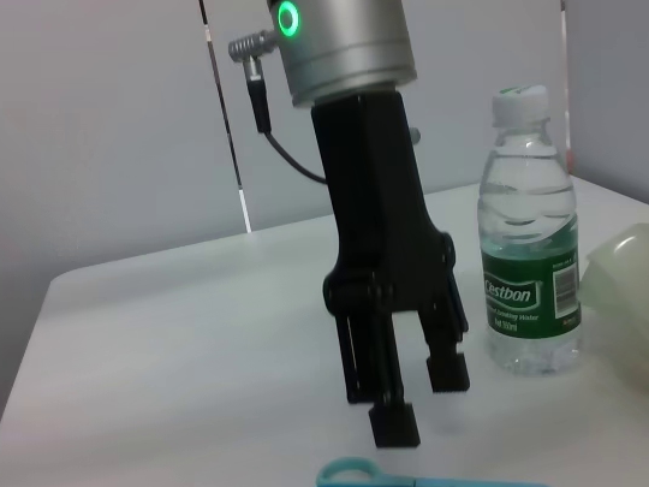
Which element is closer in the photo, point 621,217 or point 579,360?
point 579,360

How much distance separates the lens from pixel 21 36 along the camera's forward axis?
0.756m

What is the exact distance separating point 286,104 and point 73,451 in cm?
46.8

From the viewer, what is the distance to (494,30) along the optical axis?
830 millimetres

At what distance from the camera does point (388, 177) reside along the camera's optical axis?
0.324m

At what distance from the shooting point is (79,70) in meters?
0.777

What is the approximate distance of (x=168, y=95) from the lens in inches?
31.49

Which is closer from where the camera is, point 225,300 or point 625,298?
point 625,298

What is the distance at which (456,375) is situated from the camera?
384 millimetres

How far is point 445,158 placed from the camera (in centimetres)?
87.5

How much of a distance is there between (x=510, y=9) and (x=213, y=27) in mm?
333

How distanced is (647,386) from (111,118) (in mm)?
600

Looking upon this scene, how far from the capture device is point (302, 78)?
32.0 cm

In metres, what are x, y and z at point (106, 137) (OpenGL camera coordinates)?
(-0.235, 0.115, -0.804)

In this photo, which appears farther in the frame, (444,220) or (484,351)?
(444,220)

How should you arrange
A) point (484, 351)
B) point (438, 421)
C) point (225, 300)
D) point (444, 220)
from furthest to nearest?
point (444, 220), point (225, 300), point (484, 351), point (438, 421)

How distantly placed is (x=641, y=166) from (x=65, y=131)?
1.995 feet

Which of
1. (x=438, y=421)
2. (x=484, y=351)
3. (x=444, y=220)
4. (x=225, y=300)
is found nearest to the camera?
(x=438, y=421)

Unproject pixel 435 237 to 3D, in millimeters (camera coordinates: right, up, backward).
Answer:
(53, 3, -346)

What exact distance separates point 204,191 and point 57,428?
0.388 metres

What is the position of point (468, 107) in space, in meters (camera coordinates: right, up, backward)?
(0.170, 0.161, -0.857)

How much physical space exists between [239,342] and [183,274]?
190 millimetres

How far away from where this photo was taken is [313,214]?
2.861 feet
